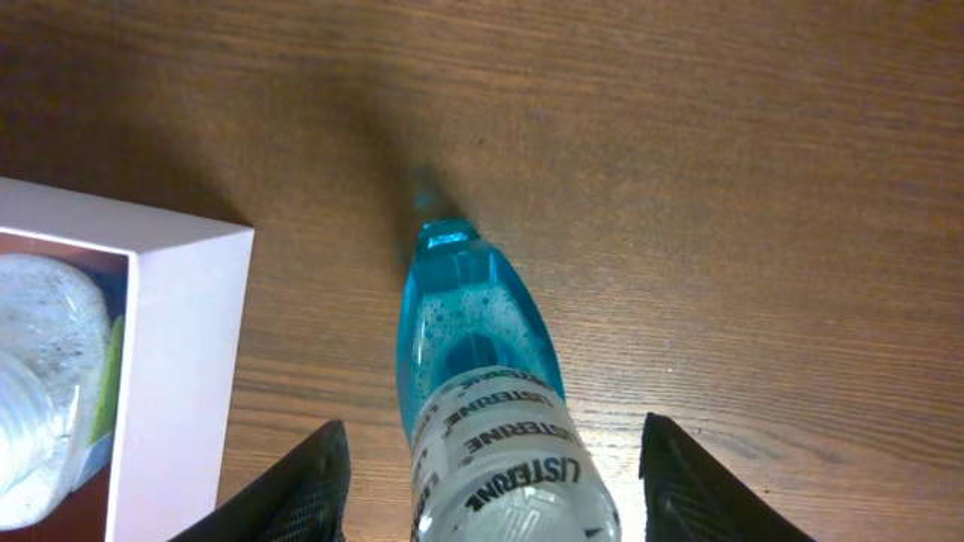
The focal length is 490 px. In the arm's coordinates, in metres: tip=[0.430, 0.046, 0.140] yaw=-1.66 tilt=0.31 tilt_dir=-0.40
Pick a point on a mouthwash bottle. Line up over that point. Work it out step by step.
Mouthwash bottle: at (506, 484)
Where the gripper would land: (450, 299)
Error right in the image ≈ 0.001 m
Error up in the image ≈ 0.008 m (measured parallel to the ground, though from here the point appears below the landing spot)
Image right, in the arm's axes = (cos(yaw), sin(yaw)) = (cos(-1.66), sin(-1.66)) = (-0.089, -0.996)
Image up, in the arm's axes = (-sin(yaw), cos(yaw)) = (0.996, -0.089)
Move = error right × image right + error up × image up = 0.001 × (-0.089, -0.996) + 0.008 × (0.996, -0.089) = (0.008, -0.002) m
Goal = tip + move = (0.430, 0.046) + (0.008, -0.002) = (0.438, 0.044) m
Length of the move = √(0.008² + (-0.002)²) = 0.008 m
Lined up to begin with (within 0.02 m)? 0.008 < 0.02, so yes
